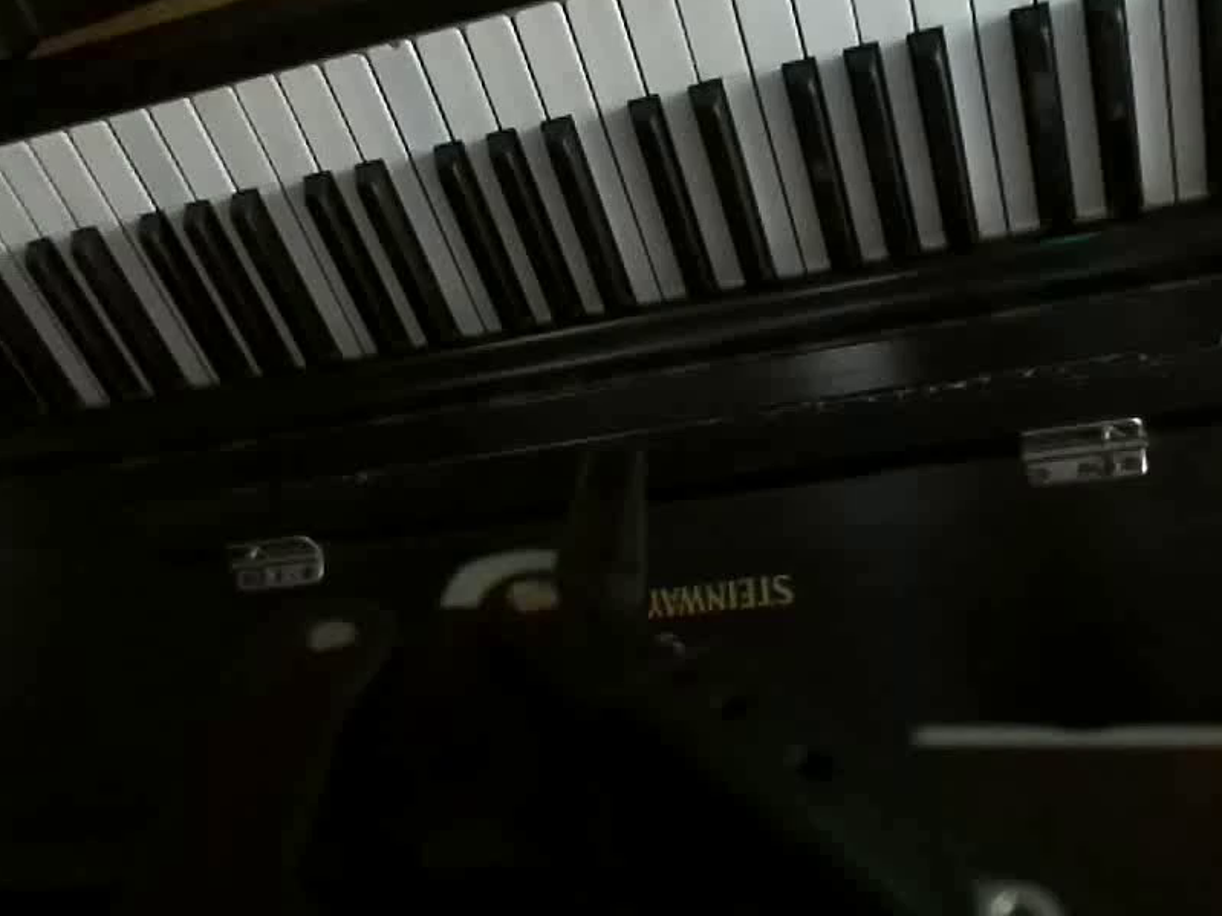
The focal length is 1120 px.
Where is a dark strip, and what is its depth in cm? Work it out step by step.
Position in the image: (562, 133)
Endpoints: (553, 118), (622, 311)
Size in pixels = √((622 − 553)² + (311 − 118)²) = 205 px
Real size ≈ 9.7 cm
Distance = focal length × real size / size in pixels = 1120 × 9.7 / 205 = 53.0 cm
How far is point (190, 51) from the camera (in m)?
0.527
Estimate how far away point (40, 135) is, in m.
0.540
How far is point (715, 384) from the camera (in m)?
0.490
